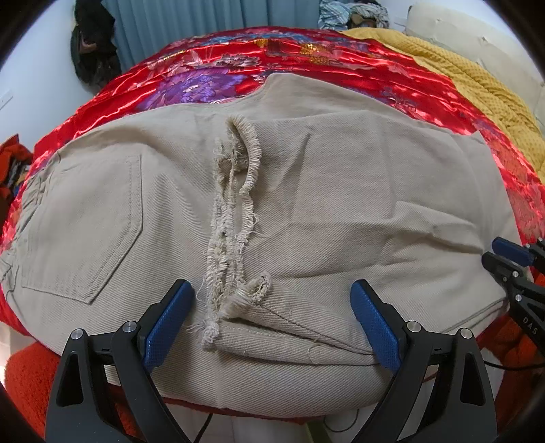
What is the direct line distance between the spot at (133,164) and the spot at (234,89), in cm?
19.4 centimeters.
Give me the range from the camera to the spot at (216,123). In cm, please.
15.3 centimeters.
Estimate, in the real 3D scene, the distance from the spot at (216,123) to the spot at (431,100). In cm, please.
40.7 centimeters.
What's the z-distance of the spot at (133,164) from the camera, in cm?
13.2 centimeters.
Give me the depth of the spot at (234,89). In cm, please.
24.9 centimeters.
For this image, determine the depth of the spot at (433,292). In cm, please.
9.1 centimeters.
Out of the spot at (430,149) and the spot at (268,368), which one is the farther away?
The spot at (430,149).
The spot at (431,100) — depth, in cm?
26.4 centimeters.
